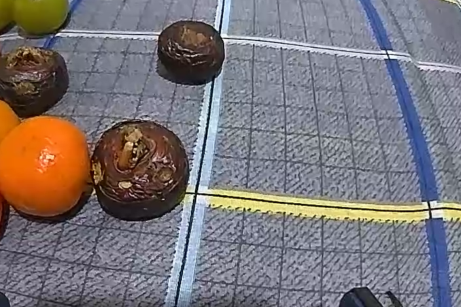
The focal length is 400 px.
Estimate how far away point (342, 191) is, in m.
0.161
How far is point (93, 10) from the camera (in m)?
0.252
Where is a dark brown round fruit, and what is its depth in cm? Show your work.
Position in the image: (138, 164)
Edge pixels: (91, 170), (188, 170)
Size in the image = 188 - 91 = 97 px
True size ≈ 3.8 cm
Distance = focal length * true size / size in the image = 400 * 3.8 / 97 = 15.7 cm
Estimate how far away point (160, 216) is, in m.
0.159
